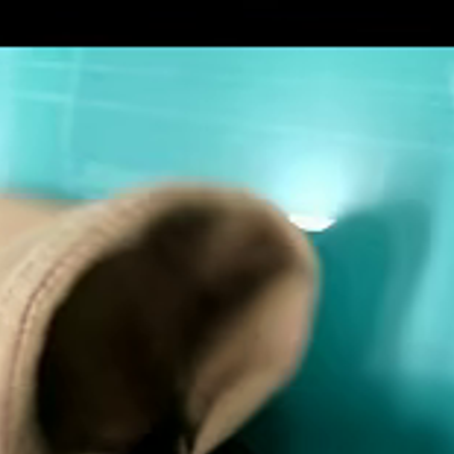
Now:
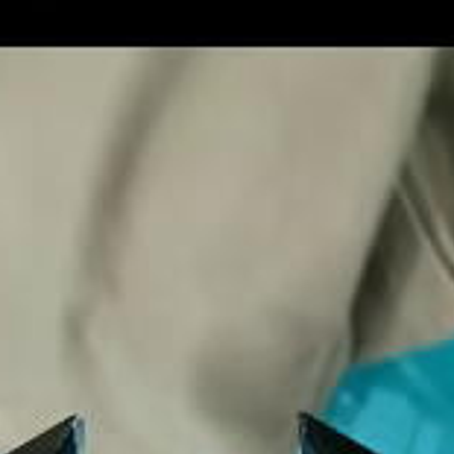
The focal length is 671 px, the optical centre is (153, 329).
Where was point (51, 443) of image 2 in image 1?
on the gripper
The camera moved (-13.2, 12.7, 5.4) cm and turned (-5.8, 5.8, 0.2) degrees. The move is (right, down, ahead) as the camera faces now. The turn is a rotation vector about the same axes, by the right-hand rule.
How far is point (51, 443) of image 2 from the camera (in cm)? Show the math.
In image 1: it moves with the camera, so can't triangulate
Depth ~ 14.6 cm
